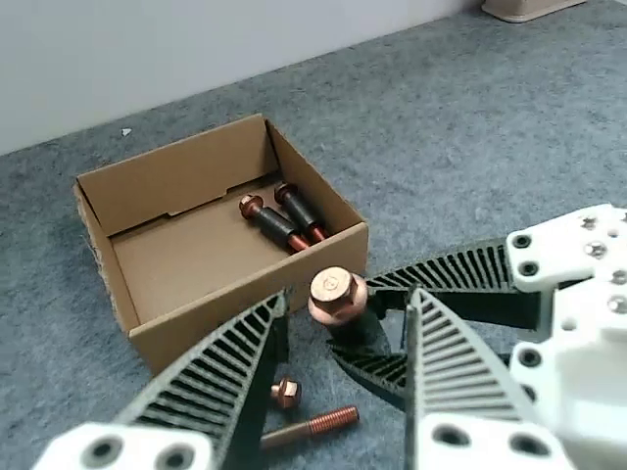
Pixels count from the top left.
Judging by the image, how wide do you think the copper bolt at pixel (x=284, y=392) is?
1.5 cm
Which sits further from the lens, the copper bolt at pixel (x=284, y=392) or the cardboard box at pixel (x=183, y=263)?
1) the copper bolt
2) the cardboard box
2
